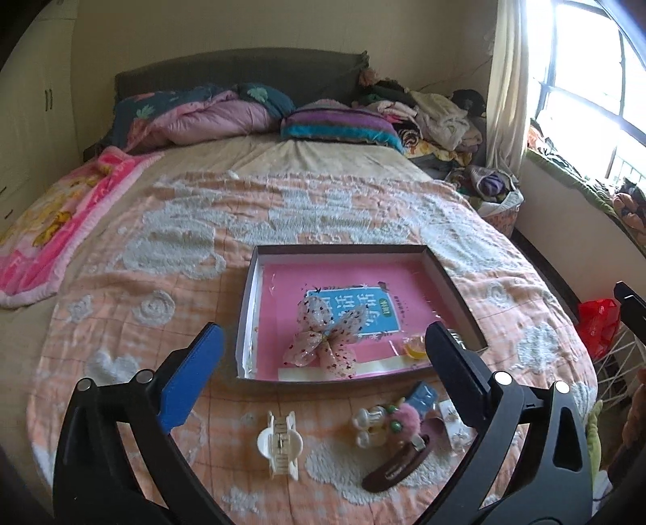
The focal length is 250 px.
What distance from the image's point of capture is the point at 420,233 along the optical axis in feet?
1.72

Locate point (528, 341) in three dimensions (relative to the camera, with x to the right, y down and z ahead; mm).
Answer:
(354, 144, 300)

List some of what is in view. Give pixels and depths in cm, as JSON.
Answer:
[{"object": "pink pompom ornament", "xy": [406, 420], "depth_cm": 18.7}, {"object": "peach-and-white tufted quilt", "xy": [283, 210], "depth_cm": 54.2}, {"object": "sheer spotted bow hair clip", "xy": [323, 339], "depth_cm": 27.7}, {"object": "small blue rectangular clip", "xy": [422, 398], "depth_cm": 22.6}, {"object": "dark brown snap barrette", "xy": [398, 465], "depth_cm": 17.3}]

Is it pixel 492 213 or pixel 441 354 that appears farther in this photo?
pixel 492 213

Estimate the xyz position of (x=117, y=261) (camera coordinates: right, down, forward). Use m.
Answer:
(-0.402, 0.009, 0.364)

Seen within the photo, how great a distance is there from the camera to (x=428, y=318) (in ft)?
1.09

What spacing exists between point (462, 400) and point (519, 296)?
1.541ft

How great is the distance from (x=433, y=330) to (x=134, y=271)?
454 mm

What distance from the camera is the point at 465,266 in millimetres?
443

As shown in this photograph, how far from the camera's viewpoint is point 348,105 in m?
1.72

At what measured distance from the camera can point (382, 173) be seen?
0.83 m

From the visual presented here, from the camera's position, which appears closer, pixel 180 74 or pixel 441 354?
pixel 441 354

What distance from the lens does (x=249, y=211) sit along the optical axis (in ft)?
1.72

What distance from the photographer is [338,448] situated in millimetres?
197

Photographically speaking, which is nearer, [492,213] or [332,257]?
[332,257]

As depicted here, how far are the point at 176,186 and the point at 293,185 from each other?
0.34m

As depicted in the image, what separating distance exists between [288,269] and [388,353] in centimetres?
20.3

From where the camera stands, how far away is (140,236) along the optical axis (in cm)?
42.9
